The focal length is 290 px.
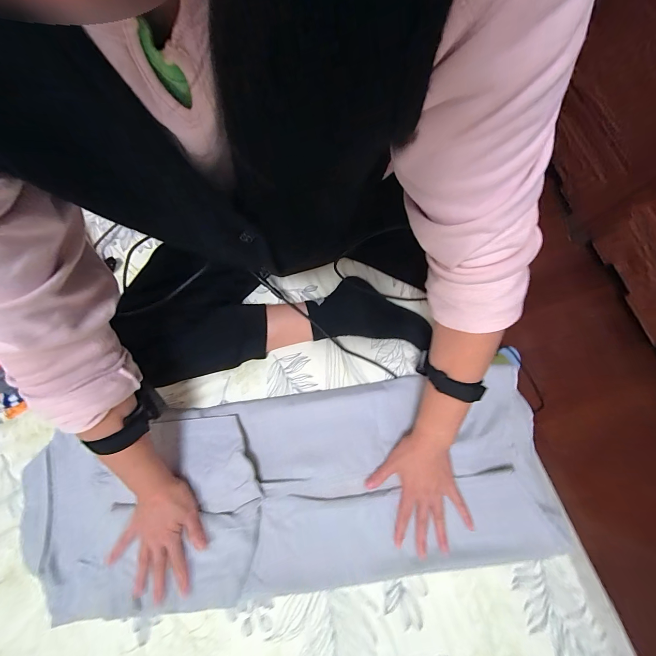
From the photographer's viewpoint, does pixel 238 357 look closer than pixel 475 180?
No

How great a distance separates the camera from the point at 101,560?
440 millimetres

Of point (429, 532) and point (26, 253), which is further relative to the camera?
point (429, 532)

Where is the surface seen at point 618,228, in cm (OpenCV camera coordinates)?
(106.6, -36.5, 107.3)

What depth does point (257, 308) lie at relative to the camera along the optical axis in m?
0.54

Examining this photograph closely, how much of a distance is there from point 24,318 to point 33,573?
1.558ft

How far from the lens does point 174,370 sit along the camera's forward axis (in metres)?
0.45

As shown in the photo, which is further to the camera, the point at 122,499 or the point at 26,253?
the point at 122,499

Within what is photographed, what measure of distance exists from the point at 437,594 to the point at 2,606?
0.65 meters

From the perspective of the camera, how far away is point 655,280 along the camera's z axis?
40.05 inches

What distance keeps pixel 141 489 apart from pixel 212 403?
5.77 inches

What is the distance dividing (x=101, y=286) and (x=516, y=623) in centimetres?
71.4

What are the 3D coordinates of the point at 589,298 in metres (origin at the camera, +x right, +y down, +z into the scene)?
(1.141, -0.128, 1.276)

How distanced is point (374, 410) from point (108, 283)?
398 millimetres

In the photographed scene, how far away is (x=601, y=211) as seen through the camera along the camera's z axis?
44.05 inches

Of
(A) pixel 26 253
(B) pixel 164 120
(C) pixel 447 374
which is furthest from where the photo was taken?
(C) pixel 447 374

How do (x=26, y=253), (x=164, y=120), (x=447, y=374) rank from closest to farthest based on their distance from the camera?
(x=164, y=120)
(x=26, y=253)
(x=447, y=374)

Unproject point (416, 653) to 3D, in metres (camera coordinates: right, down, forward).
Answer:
(0.127, 0.468, 0.420)

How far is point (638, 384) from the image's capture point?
3.795ft

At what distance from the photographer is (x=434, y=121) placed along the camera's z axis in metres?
0.16

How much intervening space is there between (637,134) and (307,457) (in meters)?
1.42

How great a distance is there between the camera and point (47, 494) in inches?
17.89

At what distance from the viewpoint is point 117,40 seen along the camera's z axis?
0.15 m
